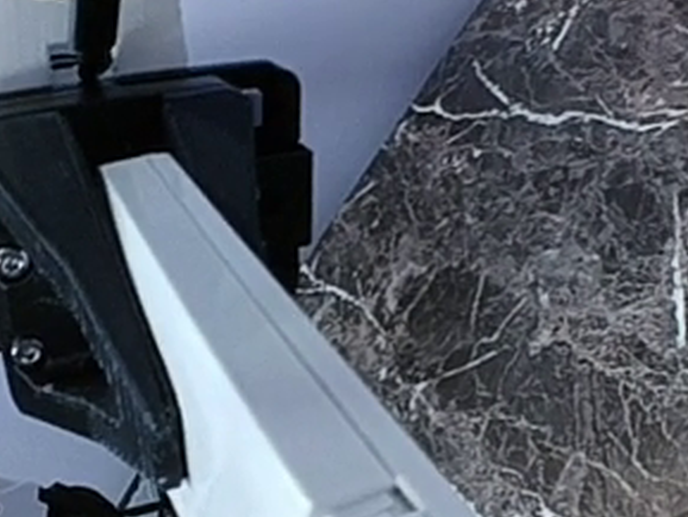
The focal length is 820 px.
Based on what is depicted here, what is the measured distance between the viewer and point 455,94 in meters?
0.61

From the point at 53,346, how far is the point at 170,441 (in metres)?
0.06

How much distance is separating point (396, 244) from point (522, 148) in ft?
0.39

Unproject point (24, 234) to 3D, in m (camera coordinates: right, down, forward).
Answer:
(-0.058, -0.005, 0.140)

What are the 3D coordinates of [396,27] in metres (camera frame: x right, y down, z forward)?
(0.044, -0.198, 0.680)

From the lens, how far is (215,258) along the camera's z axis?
0.12 meters

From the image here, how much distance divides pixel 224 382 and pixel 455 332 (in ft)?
1.31

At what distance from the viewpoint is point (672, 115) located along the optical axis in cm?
41.5

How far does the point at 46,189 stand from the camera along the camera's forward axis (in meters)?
0.14

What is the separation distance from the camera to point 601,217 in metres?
0.43

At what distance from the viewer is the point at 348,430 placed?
0.09 m

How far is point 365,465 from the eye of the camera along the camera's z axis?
8.1cm

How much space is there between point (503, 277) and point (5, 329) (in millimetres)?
349

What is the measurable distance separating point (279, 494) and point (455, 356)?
39.9cm

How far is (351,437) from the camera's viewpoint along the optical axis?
0.276 ft

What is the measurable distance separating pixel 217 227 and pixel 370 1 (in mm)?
581

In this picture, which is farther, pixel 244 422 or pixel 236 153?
pixel 236 153

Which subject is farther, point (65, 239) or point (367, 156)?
point (367, 156)

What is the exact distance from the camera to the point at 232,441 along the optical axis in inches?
3.72

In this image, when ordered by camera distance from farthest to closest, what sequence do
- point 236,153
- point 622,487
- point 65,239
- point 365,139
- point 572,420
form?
point 365,139 → point 572,420 → point 622,487 → point 236,153 → point 65,239

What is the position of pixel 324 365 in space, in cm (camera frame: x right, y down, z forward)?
(-0.2, 1.3, 9.5)

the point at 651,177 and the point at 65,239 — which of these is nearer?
the point at 65,239

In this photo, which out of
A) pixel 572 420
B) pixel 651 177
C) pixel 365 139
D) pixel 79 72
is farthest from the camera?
pixel 365 139
